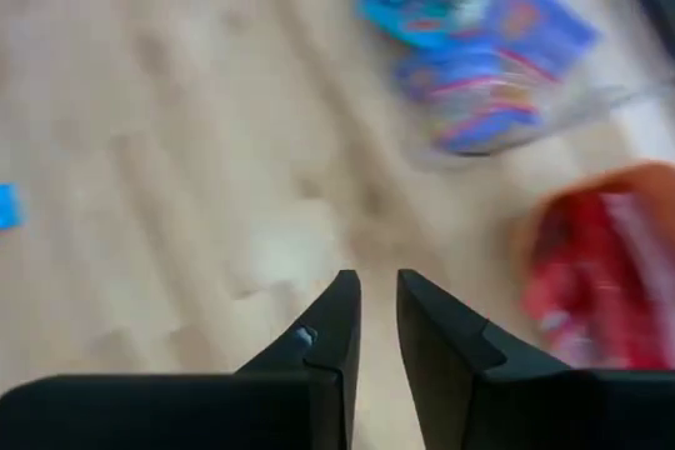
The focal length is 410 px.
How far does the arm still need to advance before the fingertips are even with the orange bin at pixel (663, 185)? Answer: approximately 13.6 centimeters
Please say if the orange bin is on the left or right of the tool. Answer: right
